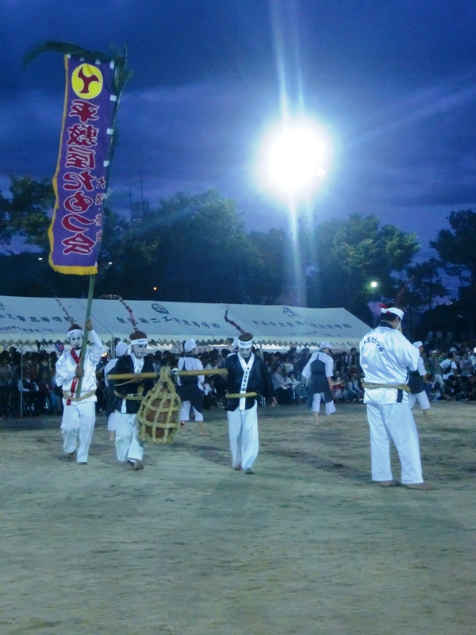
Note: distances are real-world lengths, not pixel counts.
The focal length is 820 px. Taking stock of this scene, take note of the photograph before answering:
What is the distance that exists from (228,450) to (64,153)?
559 cm

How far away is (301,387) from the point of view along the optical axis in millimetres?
27312

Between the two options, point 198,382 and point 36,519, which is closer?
point 36,519

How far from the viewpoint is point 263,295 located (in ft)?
165

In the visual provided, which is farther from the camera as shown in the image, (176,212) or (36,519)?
(176,212)

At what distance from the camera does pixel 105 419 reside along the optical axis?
22.0 m

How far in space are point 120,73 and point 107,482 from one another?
5931 mm

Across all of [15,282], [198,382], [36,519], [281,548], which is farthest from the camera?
[15,282]

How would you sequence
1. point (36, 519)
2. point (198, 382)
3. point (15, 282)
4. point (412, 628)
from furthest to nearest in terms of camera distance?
point (15, 282) → point (198, 382) → point (36, 519) → point (412, 628)

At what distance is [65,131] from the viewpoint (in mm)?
12477

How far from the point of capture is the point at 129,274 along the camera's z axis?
43.9 metres

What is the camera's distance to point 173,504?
28.2 ft

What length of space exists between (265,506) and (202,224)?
123 ft

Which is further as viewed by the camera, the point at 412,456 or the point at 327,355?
the point at 327,355

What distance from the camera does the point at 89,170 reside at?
12312 mm

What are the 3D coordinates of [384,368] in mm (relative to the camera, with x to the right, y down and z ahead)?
(1703, 595, 9539)

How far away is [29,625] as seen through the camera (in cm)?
462

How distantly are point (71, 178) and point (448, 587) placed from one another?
8.98 meters

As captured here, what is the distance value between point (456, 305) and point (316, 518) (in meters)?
47.0

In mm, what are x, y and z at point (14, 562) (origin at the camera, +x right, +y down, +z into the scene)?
(-1663, 1822, 6105)

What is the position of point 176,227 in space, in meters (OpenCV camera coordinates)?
(-3.38, -4.95, 45.06)

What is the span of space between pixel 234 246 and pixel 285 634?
1670 inches

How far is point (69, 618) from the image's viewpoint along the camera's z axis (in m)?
4.72
